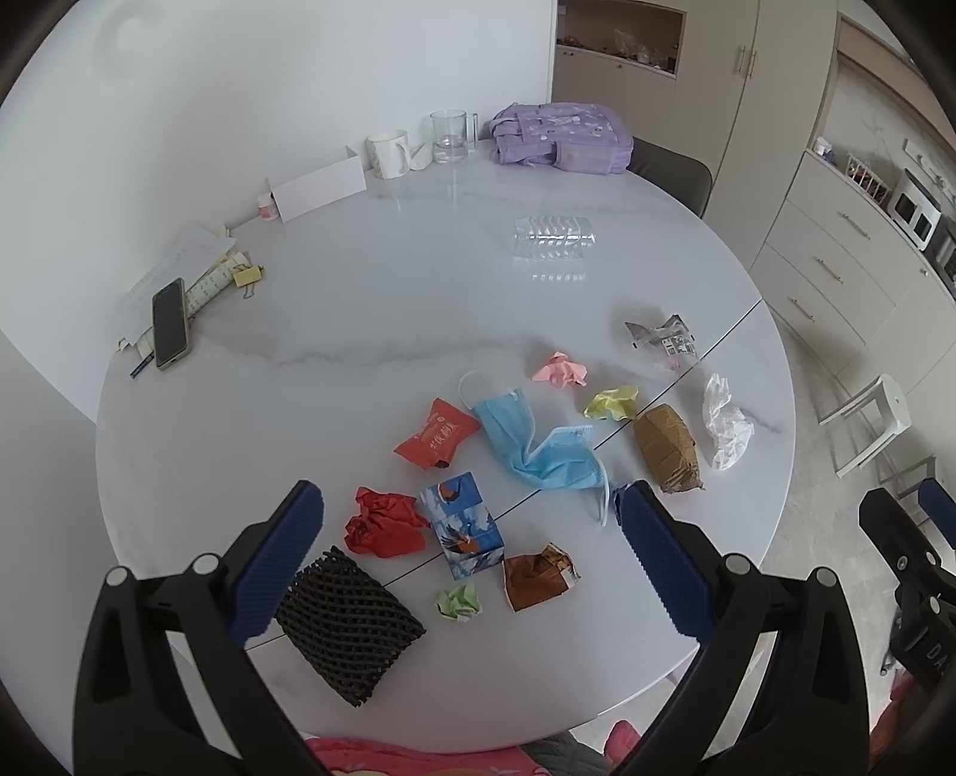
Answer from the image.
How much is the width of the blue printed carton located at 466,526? 4.8 cm.
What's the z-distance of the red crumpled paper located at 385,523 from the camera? 29.6 cm.
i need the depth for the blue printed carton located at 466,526 29.4 cm.
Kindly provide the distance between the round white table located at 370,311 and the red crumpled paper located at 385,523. 29.0 cm.
